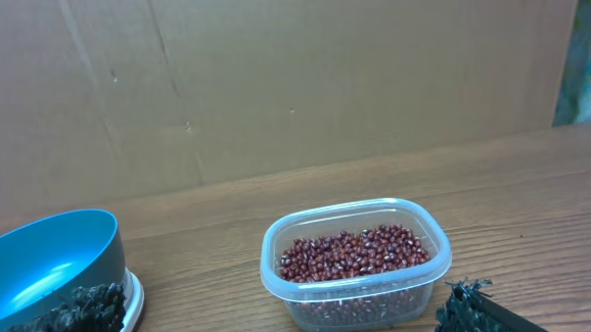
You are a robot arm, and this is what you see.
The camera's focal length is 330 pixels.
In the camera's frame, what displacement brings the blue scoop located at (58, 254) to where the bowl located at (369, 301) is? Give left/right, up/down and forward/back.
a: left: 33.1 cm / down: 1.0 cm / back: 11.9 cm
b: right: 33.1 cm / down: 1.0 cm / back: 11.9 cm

b

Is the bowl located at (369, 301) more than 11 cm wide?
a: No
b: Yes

b

